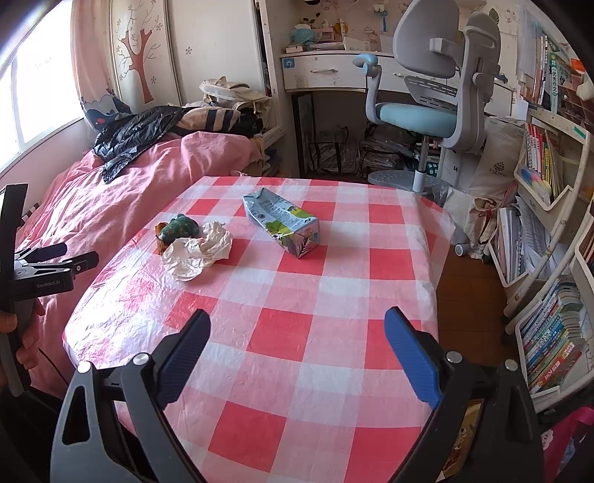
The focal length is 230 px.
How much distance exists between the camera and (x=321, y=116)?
147.8 centimetres

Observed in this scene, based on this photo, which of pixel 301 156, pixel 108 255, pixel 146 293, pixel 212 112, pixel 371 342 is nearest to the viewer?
pixel 371 342

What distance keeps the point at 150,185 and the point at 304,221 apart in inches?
16.17

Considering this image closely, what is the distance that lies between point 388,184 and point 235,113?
696 mm

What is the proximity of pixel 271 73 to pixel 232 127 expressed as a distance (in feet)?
1.344

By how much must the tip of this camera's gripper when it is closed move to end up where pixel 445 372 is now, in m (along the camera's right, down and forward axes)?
(0.052, 0.008, -0.069)

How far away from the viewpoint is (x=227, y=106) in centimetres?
90.4

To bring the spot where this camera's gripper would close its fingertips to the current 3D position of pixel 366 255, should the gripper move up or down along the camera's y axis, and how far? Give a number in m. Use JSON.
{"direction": "up", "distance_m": 0.029}

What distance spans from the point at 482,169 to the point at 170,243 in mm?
972

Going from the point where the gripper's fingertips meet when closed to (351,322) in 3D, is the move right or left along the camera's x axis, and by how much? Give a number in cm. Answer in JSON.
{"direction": "right", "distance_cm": 5.5}

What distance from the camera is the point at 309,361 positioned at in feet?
0.637

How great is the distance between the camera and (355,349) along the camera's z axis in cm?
19.8

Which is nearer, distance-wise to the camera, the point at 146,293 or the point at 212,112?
the point at 146,293

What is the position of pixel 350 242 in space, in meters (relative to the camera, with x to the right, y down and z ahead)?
(0.075, -0.010, 0.311)

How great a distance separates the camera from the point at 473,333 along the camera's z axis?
1.842 ft

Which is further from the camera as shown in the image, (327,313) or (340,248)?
(340,248)

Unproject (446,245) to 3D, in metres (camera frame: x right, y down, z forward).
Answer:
(0.273, -0.008, 0.355)

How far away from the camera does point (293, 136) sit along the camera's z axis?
123.8 cm

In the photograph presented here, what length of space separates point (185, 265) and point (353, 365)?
9.80 inches

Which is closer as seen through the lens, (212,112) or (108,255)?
(108,255)

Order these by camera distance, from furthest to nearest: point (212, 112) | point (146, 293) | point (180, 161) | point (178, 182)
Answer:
point (212, 112) > point (180, 161) > point (178, 182) > point (146, 293)

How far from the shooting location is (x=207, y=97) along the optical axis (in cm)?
92.4

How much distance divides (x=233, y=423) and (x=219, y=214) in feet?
1.117

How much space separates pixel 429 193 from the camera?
81.4 centimetres

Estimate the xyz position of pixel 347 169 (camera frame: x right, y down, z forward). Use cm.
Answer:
(33.0, -51.7, 139.7)

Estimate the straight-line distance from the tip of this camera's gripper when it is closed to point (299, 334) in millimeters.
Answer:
102

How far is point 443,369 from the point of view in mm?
62
